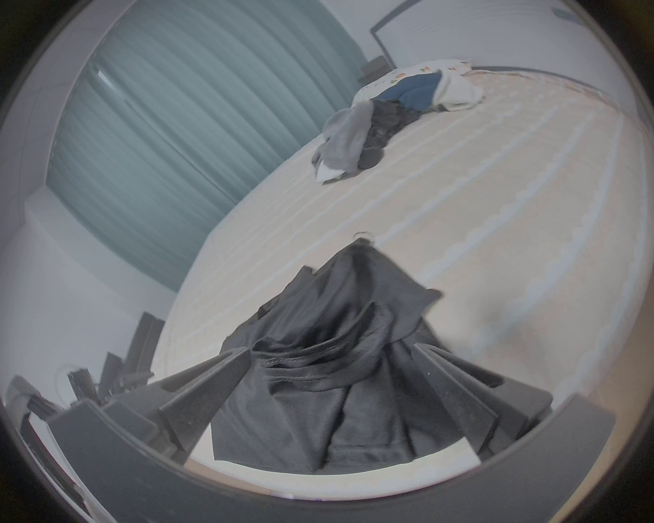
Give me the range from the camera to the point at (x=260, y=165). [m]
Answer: 1.342 m
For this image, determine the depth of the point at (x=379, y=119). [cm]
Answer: 34.0 cm
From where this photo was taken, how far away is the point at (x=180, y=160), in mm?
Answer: 1107 mm
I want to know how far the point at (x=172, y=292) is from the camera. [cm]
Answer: 191.7 cm
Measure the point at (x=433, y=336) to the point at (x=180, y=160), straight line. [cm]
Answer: 190.6 cm
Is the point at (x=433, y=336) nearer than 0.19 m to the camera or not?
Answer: yes
